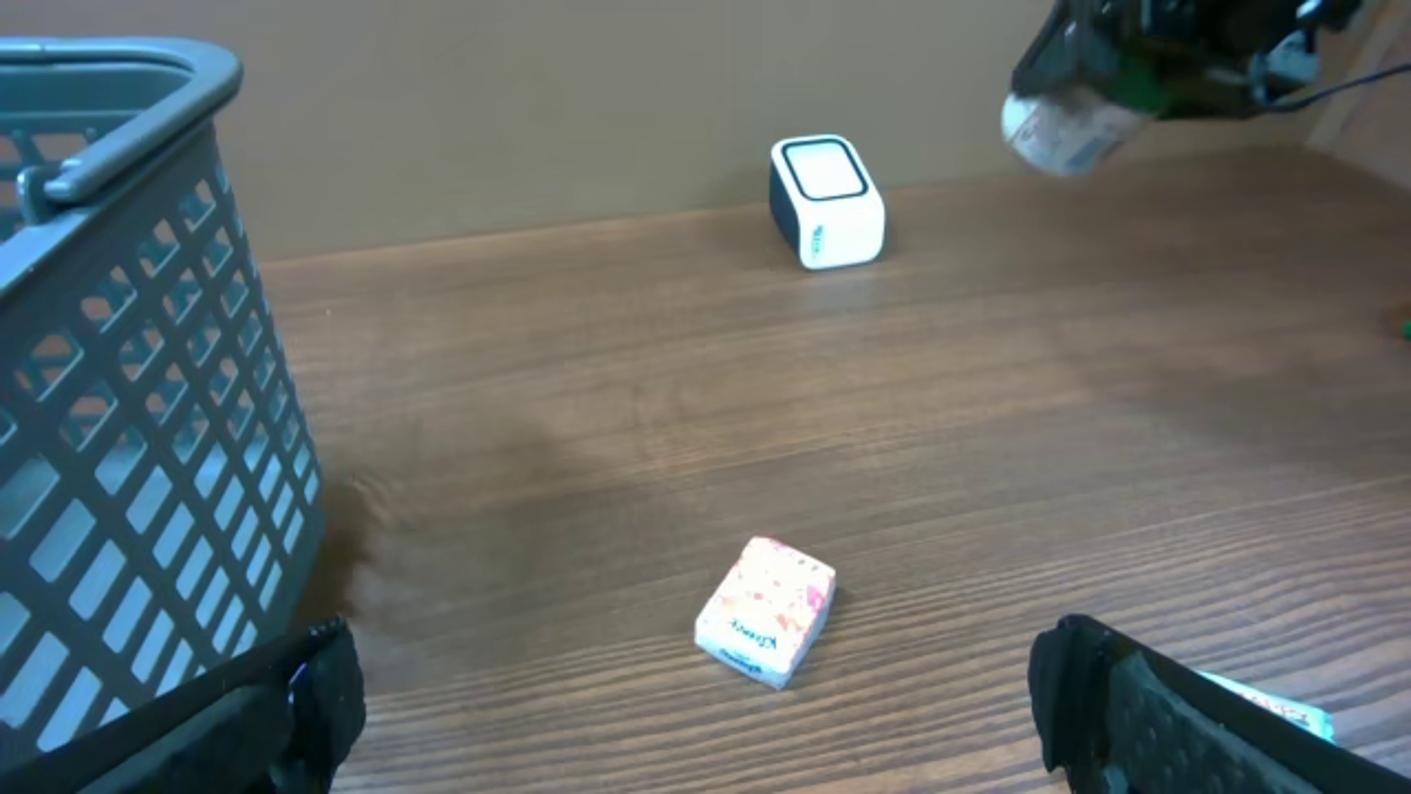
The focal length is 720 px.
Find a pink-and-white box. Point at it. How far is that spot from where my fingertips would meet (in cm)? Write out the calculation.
Where the fingertips would meet: at (701, 652), depth ≈ 9.5 cm
Pink-and-white box: at (761, 618), depth ≈ 39.6 cm
Ahead = object depth − fingertip depth = 39.6 − 9.5 = 30.1 cm
Right of the fingertips ≈ 3.0 cm
Down from the fingertips ≈ 8.8 cm
Distance = √(ahead² + right² + down²) = √(30.1² + 3.0² + 8.8²) = 31.5 cm
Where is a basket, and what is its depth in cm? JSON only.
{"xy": [159, 462], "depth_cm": 27.7}
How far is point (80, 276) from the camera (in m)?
0.228
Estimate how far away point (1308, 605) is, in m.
0.428
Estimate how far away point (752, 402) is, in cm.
56.2
